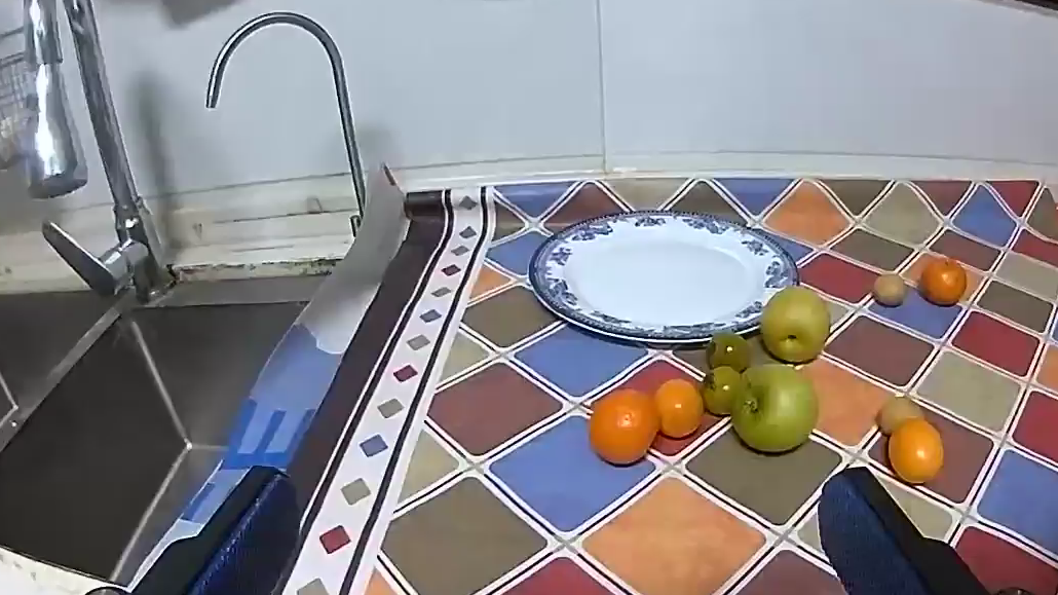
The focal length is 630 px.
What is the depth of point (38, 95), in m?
0.303
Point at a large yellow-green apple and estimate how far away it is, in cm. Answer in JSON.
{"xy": [773, 417], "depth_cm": 31.9}
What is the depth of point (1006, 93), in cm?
55.7
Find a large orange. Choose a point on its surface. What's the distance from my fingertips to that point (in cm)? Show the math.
Where the fingertips would meet: pixel (557, 457), depth ≈ 13.1 cm
Large orange: pixel (626, 426), depth ≈ 32.8 cm
Ahead = object depth - fingertip depth = 32.8 - 13.1 = 19.7 cm
Right of the fingertips ≈ 3.6 cm
Down from the fingertips ≈ 3.6 cm
Total distance = √(ahead² + right² + down²) = √(19.7² + 3.6² + 3.6²) = 20.3 cm
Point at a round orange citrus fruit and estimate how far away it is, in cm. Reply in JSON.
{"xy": [916, 445], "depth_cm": 29.7}
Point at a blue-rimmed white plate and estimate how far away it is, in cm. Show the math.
Pixel: (659, 277)
Edge pixels: (530, 278), (797, 278)
Size in the image = 797 - 530 = 267 px
Physical size ≈ 21.6 cm
Depth = focal length · physical size / size in the image = 630 · 21.6 / 267 = 51.0 cm
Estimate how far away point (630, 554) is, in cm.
28.7
